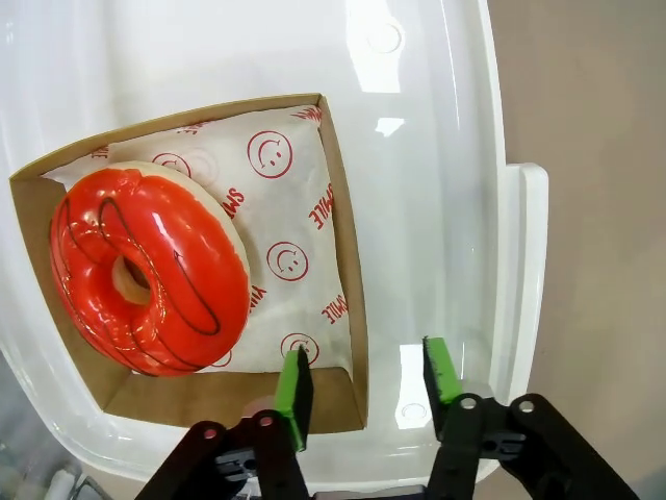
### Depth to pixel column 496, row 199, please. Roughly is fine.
12 centimetres

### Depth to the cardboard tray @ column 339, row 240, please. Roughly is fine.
14 centimetres

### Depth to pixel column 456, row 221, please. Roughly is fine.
14 centimetres

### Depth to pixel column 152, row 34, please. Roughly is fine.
12 centimetres

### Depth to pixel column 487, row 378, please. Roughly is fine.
15 centimetres

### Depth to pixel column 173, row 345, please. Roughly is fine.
13 centimetres

